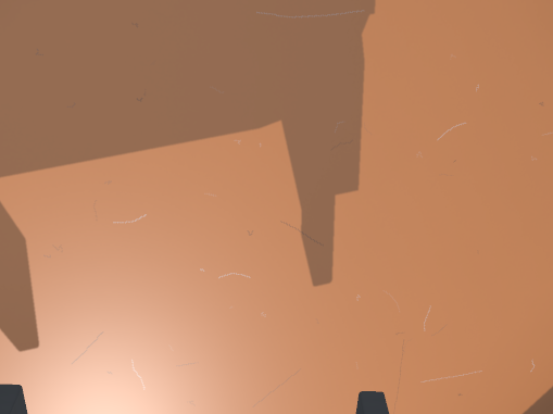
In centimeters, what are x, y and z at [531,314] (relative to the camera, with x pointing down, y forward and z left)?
(3.4, 20.0, -8.0)

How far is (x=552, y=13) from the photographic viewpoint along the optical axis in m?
0.180

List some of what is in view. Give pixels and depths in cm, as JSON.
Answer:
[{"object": "tray", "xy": [246, 223], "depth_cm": 16.8}]

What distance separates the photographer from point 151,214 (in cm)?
16.1

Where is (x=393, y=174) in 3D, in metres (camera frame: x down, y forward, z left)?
(-0.009, 0.177, -0.032)

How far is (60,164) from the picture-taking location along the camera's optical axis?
15.2 cm

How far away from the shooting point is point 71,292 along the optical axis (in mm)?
159

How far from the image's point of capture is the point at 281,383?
0.181 meters

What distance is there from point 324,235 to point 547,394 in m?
0.099

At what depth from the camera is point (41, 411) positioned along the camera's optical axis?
0.536ft

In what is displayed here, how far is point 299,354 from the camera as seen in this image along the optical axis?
0.181 meters

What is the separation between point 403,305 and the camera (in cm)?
18.7
